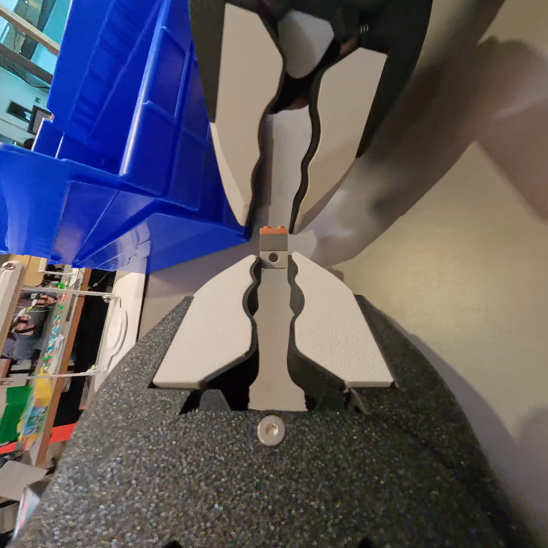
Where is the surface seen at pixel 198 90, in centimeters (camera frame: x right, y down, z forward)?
(-6.5, -15.9, 19.9)

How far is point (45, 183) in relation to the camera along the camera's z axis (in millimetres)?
143

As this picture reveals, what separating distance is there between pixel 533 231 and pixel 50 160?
0.253 meters

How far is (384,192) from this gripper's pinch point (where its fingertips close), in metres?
0.099

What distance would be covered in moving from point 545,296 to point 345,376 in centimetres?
11.7

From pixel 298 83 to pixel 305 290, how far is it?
113 mm

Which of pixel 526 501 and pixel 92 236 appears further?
pixel 92 236

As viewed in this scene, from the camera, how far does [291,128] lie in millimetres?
249

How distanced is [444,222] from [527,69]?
0.093 metres

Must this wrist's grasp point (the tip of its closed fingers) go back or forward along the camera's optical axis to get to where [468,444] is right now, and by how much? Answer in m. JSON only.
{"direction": "back", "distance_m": 0.093}

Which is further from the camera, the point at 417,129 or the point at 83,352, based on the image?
the point at 83,352

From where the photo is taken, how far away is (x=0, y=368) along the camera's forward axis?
2503mm

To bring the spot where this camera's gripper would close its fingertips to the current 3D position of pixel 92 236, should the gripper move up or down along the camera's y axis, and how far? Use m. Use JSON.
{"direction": "up", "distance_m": 0.028}

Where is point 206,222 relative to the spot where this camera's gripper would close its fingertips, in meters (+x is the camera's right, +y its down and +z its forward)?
(-0.056, -0.034, 0.049)

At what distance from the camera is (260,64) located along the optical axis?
99mm

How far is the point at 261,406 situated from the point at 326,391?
0.153m

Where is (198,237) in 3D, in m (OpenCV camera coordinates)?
(-0.077, -0.037, 0.232)

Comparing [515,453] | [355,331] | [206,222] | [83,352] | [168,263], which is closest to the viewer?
[355,331]

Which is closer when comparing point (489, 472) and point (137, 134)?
point (489, 472)

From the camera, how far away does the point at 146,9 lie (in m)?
0.213

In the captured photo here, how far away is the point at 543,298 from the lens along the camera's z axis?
4.23 inches

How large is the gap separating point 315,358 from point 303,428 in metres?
0.021

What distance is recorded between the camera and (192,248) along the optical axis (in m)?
0.273

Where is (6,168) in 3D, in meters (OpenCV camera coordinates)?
(-0.149, -0.059, 0.128)

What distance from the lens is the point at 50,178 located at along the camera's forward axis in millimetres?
139

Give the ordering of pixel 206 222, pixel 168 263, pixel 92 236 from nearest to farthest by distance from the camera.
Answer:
pixel 206 222
pixel 92 236
pixel 168 263

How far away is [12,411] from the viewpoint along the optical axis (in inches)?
51.08
